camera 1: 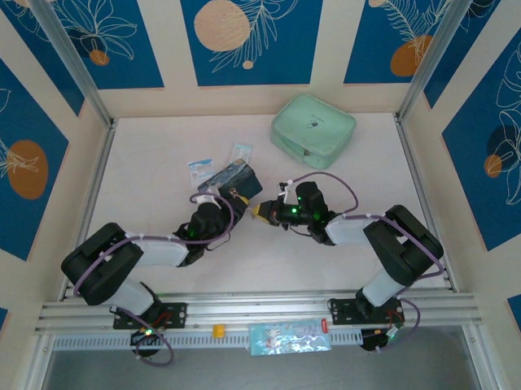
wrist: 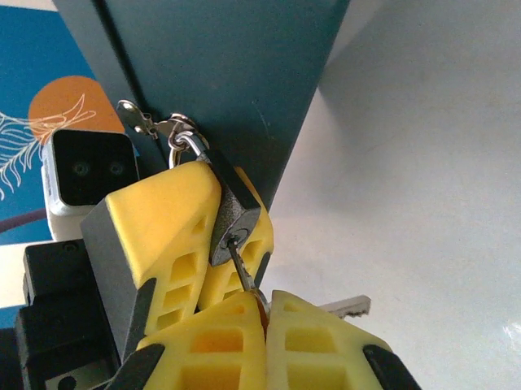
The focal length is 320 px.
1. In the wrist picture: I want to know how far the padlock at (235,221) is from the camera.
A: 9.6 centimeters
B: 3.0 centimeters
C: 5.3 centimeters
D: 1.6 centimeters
A
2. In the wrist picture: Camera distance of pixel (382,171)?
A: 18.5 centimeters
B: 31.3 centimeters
A
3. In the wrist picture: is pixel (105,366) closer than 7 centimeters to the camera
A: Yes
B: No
B
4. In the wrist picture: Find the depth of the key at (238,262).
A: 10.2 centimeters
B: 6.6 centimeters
A
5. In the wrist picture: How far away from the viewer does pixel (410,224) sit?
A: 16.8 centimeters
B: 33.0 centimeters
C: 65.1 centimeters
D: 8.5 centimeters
A
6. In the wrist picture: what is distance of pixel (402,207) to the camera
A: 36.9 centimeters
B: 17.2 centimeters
B
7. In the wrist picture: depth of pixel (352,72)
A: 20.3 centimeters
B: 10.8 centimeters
A
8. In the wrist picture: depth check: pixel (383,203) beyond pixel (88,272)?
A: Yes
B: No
A
